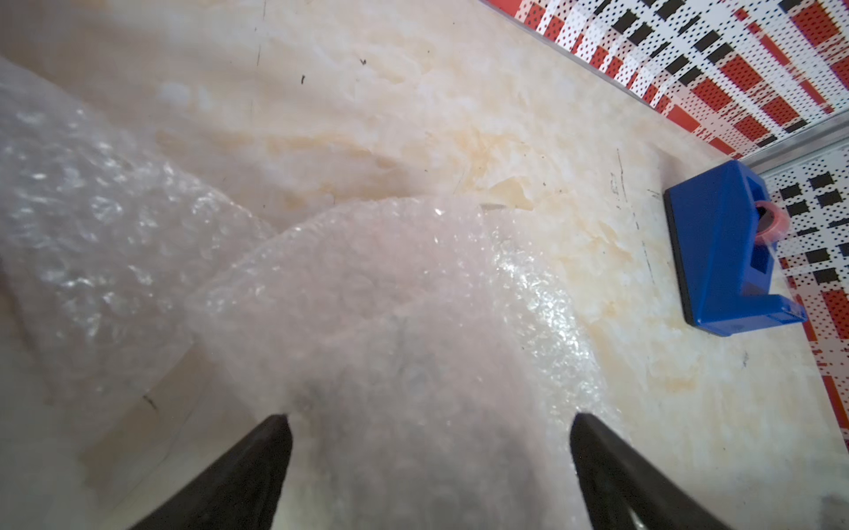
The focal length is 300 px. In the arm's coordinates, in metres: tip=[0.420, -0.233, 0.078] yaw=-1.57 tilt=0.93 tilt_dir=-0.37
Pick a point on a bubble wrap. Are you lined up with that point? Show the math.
Bubble wrap: at (119, 232)
Where the gripper would land if lowered vertically: (372, 415)
Error right in the picture ≈ -0.095 m
Error up in the picture ≈ 0.053 m
Picture right, in the arm's axes = (cos(yaw), sin(yaw)) = (cos(-1.57), sin(-1.57)) = (0.001, -1.000)
Picture up, in the arm's axes = (-sin(yaw), cos(yaw)) = (1.000, 0.001)
Move = error right * picture right + error up * picture up = -0.095 * (0.001, -1.000) + 0.053 * (1.000, 0.001) = (0.053, 0.095) m
Goal = tip + move = (0.420, -0.233) + (0.053, 0.095) = (0.473, -0.138) m
Length of the move = sqrt(0.053^2 + 0.095^2) = 0.109 m
Lined up (within 0.02 m)? 0.109 >= 0.02, so no
